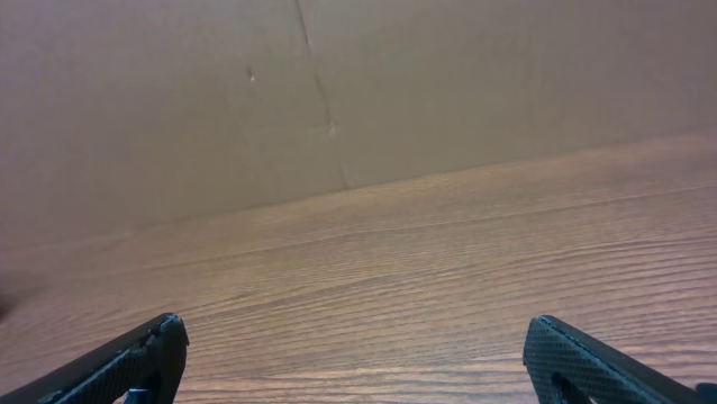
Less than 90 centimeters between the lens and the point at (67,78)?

yes

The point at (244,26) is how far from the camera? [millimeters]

534 millimeters

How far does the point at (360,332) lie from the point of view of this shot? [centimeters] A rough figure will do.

35 centimeters

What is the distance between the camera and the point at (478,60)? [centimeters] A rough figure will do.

53 centimeters

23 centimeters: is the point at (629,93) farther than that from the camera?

yes

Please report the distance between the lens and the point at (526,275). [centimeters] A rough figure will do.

36 centimeters

